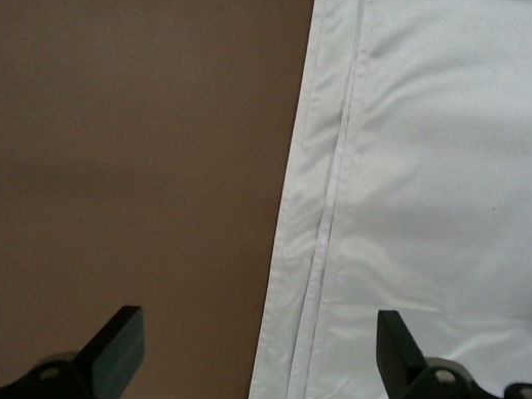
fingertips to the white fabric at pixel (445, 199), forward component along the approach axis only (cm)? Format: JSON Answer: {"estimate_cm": 24.2}
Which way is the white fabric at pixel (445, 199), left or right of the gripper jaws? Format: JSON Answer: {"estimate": "right"}
